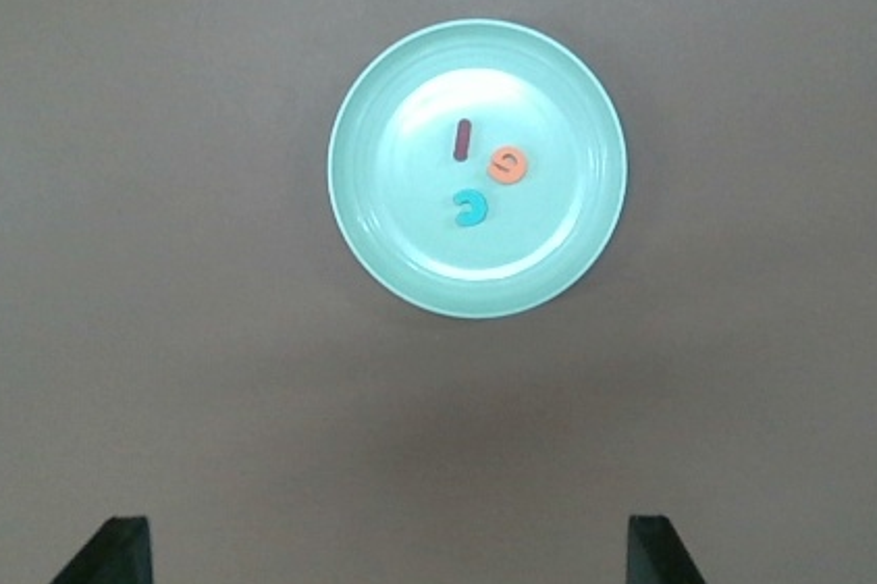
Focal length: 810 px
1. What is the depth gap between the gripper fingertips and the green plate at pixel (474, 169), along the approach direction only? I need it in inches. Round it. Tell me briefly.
Around 15 in forward.
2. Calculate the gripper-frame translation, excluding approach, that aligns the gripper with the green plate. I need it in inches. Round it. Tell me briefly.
About 1 in to the right and 3 in up.
